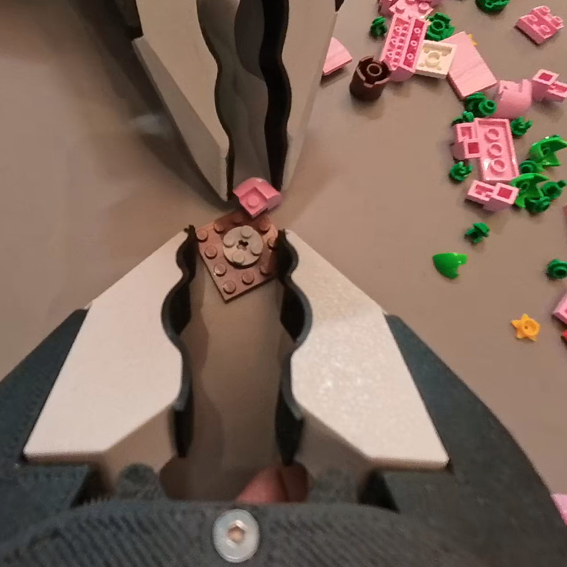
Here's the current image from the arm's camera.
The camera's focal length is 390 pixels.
Prompt: How far would I have to move to get from the brown plate located at (238, 257) to the spot at (441, 165) in a straight line? Reply in plain English.
Response: The real-world distance between the brown plate located at (238, 257) and the spot at (441, 165) is approximately 10 centimeters.

Prompt: Any idea how far the spot at (350, 224) is from the spot at (9, 449)? Reply in plain English.
Response: The estimated distance from the spot at (9, 449) to the spot at (350, 224) is 14 centimeters.

Prompt: how far apart the spot at (98, 310) and the spot at (421, 48)
Reply in plain English.
Response: Measured point to point, the spot at (98, 310) and the spot at (421, 48) are 19 centimeters apart.

Prompt: Is the brown plate located at (238, 257) at a shallower depth than the spot at (421, 48)? Return a boolean.
Response: True

Prompt: How far is the spot at (233, 485) located from the spot at (74, 195)? Reply in plain English.
Response: The distance separating the spot at (233, 485) and the spot at (74, 195) is roughly 13 centimeters.

Prompt: Please tell me the depth of the spot at (9, 449) as seen from the camera. Reply in plain English.
Response: The distance between the lens and the spot at (9, 449) is 6 centimeters.

Prompt: Tell me how far into the scene the spot at (74, 195) sits, measured from the camera. Reply in plain English.
Response: The spot at (74, 195) appears at a camera distance of 15 centimeters.

Prompt: The spot at (233, 485) or the spot at (441, 165), farther from camera? Reply in plain English.
Response: Of the spot at (233, 485) and the spot at (441, 165), the more distant from the viewpoint is the spot at (441, 165).

